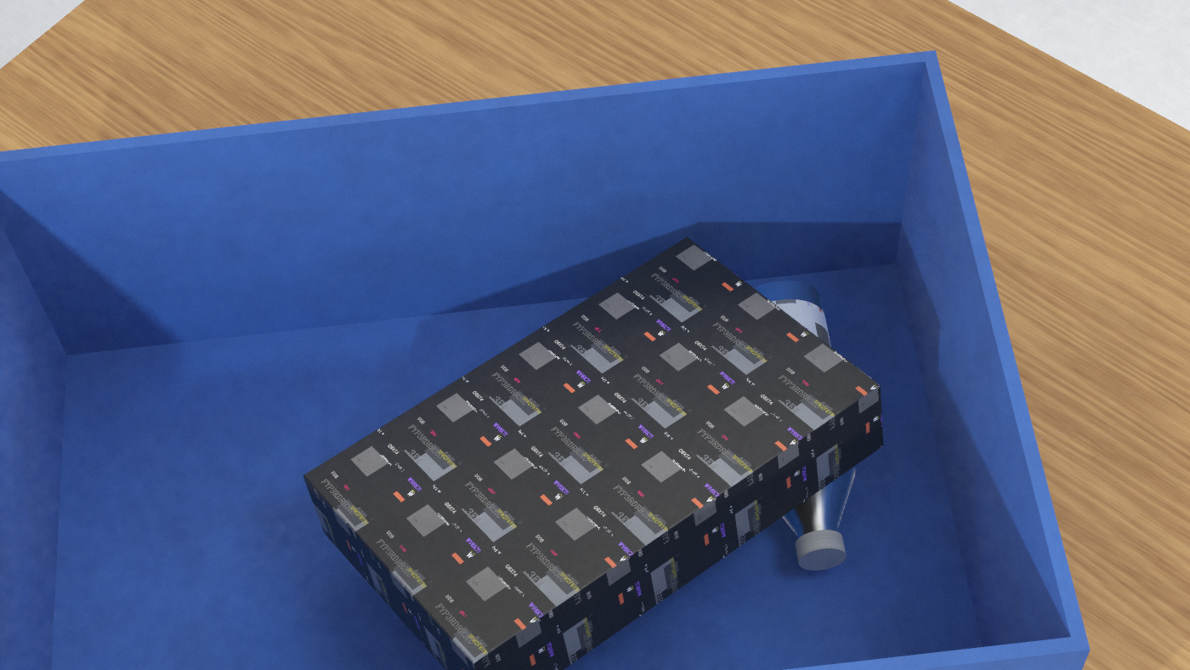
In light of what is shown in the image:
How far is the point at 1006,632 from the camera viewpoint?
1.159 meters

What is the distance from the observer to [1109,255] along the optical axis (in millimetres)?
1396

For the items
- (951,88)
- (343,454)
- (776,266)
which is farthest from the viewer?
(951,88)

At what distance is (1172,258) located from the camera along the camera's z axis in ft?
4.568

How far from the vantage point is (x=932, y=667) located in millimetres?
1000

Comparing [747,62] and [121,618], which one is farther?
[747,62]

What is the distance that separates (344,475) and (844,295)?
38.9 cm

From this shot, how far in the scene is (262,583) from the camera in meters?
1.283

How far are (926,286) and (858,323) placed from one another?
0.089m

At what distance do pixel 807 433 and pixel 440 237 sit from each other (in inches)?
11.56

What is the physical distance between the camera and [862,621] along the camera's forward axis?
1.250 meters

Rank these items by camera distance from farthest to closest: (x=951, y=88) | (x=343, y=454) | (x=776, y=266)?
(x=951, y=88) > (x=776, y=266) > (x=343, y=454)

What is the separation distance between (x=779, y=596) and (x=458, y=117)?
36.4 centimetres

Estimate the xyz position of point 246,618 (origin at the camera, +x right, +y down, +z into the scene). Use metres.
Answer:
(-0.223, 0.182, 1.270)

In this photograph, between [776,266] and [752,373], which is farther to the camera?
[776,266]

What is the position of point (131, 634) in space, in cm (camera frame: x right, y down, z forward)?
(-29.6, 19.1, 126.8)

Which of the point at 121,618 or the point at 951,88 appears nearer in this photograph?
the point at 121,618

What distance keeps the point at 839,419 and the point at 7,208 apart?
53.3cm

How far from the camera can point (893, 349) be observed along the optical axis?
1.358m

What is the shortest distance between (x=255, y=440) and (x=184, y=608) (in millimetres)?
128

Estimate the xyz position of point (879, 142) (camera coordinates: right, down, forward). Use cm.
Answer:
(18.3, -12.4, 127.7)

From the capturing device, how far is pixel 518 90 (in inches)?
59.08

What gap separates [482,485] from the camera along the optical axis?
1.183 meters
